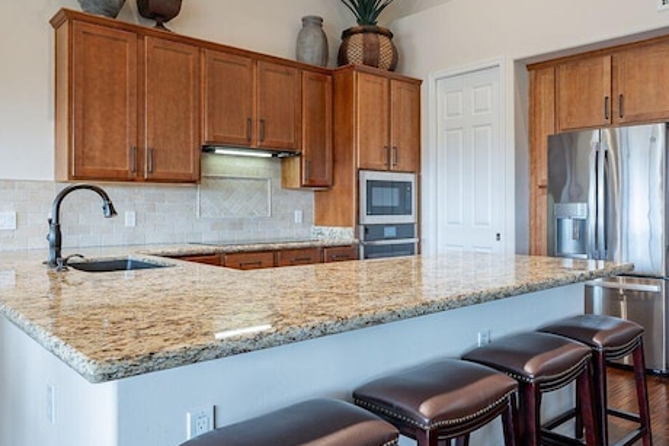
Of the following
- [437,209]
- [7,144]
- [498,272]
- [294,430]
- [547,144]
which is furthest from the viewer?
[437,209]

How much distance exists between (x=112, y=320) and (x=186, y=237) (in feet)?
10.2

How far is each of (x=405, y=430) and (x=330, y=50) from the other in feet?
14.7

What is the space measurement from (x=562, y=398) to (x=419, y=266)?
3.25 ft

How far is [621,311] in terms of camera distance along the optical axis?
385cm

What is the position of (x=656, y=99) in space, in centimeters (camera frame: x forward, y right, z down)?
(370, 234, -90)

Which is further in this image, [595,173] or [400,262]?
[595,173]

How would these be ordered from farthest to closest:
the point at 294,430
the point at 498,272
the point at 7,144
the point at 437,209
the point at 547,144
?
the point at 437,209
the point at 547,144
the point at 7,144
the point at 498,272
the point at 294,430

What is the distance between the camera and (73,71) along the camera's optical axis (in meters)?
3.52

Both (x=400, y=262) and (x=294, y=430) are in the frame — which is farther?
(x=400, y=262)

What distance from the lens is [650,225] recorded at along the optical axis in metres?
3.64

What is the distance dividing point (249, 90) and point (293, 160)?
75cm

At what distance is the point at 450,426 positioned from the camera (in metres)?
1.44

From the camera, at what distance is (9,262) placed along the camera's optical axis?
292 centimetres

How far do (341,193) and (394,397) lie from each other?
343 cm

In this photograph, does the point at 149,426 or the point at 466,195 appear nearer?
the point at 149,426

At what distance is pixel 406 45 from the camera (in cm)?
537

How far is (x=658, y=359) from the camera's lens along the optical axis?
11.9 ft

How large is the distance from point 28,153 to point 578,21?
4020mm

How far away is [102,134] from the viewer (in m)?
3.66

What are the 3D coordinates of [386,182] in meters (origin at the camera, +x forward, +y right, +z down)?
(4.93, 0.48, -0.38)

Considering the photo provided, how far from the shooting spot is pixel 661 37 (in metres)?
3.63

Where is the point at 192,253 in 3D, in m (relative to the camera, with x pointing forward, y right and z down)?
(3.68, -0.93, 0.20)
